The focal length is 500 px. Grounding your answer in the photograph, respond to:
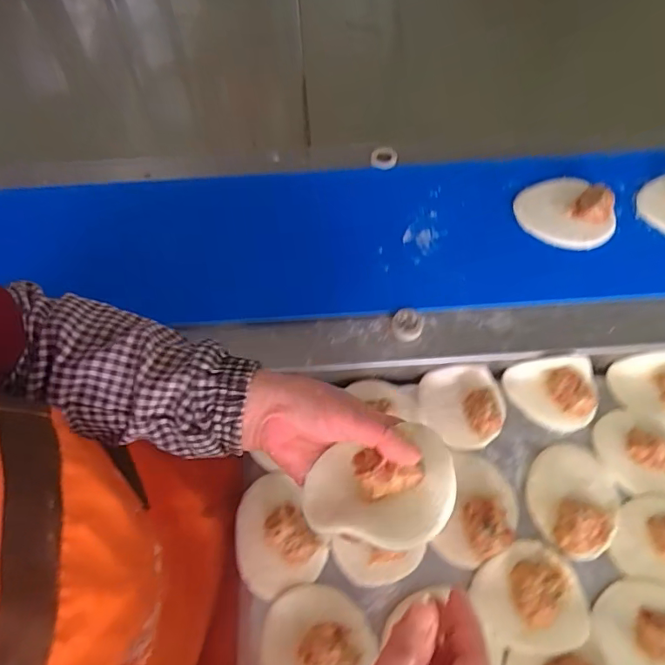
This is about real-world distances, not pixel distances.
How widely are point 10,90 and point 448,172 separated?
1.701m

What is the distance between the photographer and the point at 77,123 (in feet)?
5.372

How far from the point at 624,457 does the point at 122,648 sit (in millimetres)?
446

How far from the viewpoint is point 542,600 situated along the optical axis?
407 millimetres

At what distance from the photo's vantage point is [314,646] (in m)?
0.393

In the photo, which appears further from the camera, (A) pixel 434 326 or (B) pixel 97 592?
(A) pixel 434 326

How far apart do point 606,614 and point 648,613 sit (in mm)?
33

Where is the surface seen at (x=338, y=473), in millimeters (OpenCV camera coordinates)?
(4, 97, 344)

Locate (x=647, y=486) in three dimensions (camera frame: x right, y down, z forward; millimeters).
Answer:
(292, 143, 464)

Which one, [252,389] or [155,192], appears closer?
[252,389]

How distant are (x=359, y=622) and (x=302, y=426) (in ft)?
0.659

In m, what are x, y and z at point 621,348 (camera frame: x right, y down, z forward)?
(0.291, 0.016, 0.504)

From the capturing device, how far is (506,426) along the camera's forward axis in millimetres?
502

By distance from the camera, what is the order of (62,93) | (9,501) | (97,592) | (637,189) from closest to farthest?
(9,501)
(97,592)
(637,189)
(62,93)

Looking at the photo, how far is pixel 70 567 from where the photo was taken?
261 millimetres

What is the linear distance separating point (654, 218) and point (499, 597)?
439mm

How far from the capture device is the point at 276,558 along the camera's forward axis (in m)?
0.439

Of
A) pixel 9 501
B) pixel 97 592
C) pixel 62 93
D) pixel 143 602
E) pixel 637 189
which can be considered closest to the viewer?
pixel 9 501

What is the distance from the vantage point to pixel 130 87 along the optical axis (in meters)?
1.564

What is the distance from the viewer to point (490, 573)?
43.2cm

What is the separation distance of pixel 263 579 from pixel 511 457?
10.08 inches

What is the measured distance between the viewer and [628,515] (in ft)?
1.508
